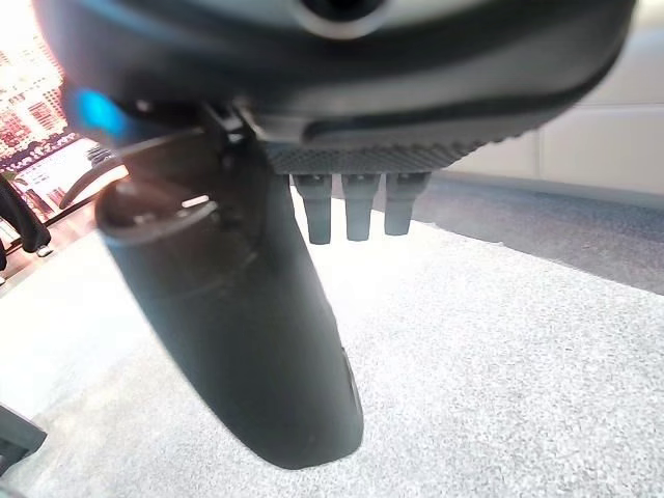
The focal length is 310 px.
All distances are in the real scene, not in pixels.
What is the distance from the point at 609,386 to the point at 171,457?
0.70 m

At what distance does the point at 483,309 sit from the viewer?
52.2 cm

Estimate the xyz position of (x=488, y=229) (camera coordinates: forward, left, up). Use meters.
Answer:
(0.664, -0.336, 0.066)

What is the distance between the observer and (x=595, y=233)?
54.0 cm

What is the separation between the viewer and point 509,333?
1.546 feet

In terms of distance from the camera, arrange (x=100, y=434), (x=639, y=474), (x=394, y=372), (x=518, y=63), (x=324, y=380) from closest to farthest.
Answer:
(x=518, y=63) → (x=324, y=380) → (x=639, y=474) → (x=394, y=372) → (x=100, y=434)

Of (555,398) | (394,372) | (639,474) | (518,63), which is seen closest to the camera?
(518,63)

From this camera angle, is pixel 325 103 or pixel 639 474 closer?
pixel 325 103

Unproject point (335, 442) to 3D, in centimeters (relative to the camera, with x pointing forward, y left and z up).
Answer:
(7.2, -0.1, -4.2)

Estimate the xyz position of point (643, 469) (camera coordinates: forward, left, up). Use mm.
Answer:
(301, -314, -210)

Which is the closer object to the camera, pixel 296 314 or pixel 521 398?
pixel 296 314

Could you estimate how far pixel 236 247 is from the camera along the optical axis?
5.1cm

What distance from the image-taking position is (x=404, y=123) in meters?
0.05

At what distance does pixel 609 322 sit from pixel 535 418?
0.17 meters

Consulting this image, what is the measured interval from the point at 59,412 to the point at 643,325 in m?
1.26

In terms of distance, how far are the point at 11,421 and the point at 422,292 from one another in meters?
0.92

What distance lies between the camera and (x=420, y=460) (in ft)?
1.31

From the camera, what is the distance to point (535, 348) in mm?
439

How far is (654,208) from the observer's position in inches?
19.75

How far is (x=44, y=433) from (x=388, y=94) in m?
1.09

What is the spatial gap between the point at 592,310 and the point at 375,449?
0.37 metres

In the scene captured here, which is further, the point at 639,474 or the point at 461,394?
the point at 461,394

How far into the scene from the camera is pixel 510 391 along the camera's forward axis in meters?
0.41
